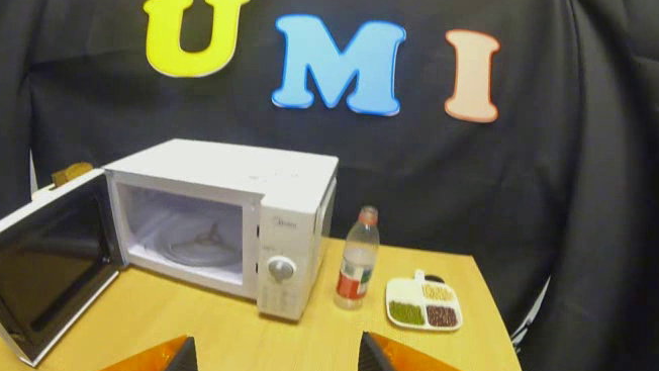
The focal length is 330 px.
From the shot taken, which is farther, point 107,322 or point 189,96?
point 189,96

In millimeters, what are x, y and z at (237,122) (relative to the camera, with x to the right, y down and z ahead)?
(-253, -202, 864)

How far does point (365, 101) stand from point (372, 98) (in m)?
0.021

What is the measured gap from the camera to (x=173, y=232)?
25.19 inches

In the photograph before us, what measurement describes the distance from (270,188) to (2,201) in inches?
41.32

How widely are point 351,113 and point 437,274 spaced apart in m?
0.507

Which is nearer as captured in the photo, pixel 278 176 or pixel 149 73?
pixel 278 176

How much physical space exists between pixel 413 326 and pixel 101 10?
1285mm

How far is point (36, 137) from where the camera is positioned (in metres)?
0.735

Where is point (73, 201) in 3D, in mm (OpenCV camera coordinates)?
(-410, 23, 404)

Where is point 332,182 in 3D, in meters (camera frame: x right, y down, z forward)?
(0.005, -0.007, 0.625)

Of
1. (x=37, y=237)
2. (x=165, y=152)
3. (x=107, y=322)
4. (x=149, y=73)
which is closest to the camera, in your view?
(x=37, y=237)

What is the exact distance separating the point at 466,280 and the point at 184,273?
0.633m

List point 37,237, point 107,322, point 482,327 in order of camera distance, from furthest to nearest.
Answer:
point 482,327 > point 107,322 > point 37,237

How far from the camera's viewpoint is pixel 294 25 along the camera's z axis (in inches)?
30.52

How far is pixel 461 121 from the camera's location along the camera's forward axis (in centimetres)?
81.7

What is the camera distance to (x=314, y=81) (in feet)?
2.692

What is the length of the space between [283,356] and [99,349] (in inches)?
12.03

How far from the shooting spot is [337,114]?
33.24 inches

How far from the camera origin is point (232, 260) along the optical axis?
23.94 inches

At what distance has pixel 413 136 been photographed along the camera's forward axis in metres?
0.843

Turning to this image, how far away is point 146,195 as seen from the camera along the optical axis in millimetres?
586

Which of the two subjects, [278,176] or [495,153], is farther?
[495,153]
